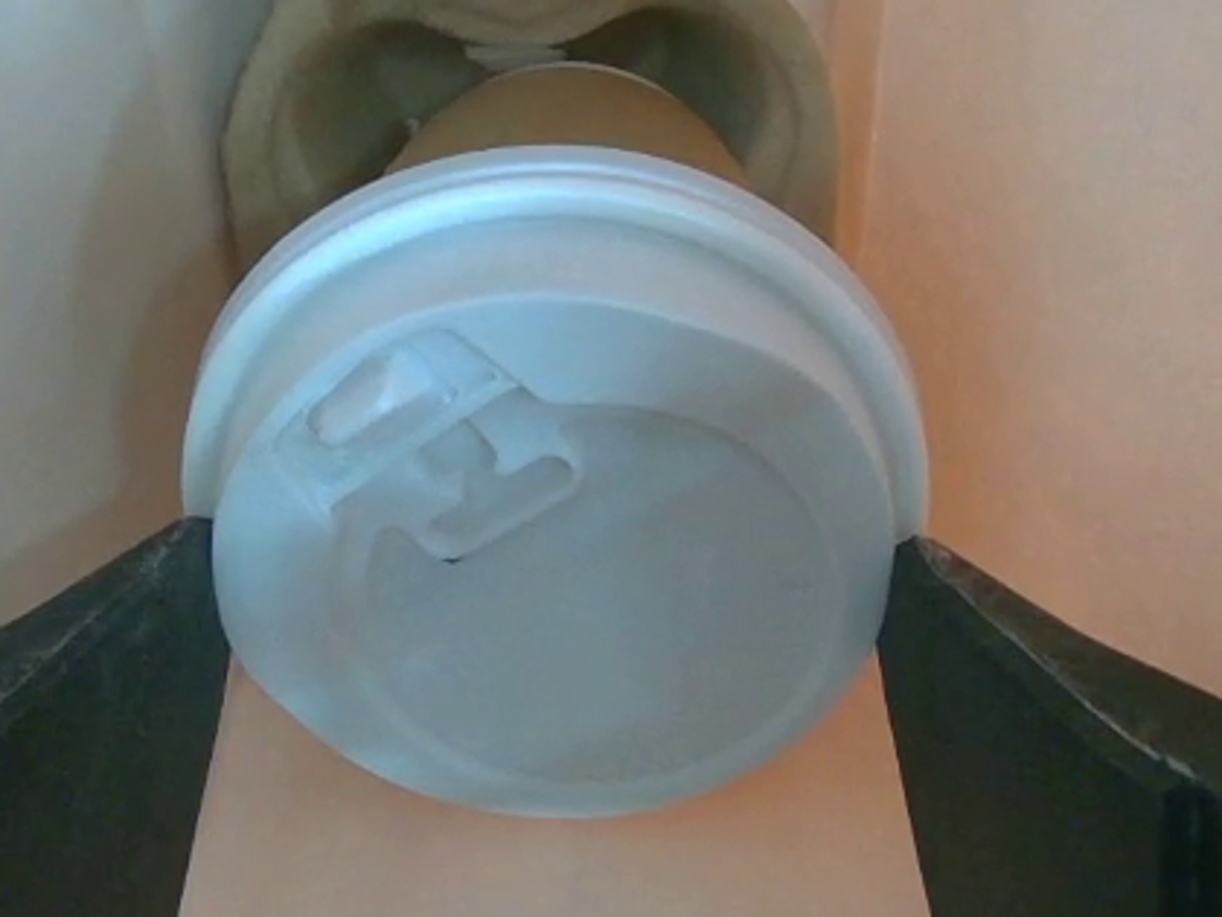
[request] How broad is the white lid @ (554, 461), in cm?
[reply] 8.3 cm.
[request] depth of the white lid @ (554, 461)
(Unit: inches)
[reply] 5.3 in.
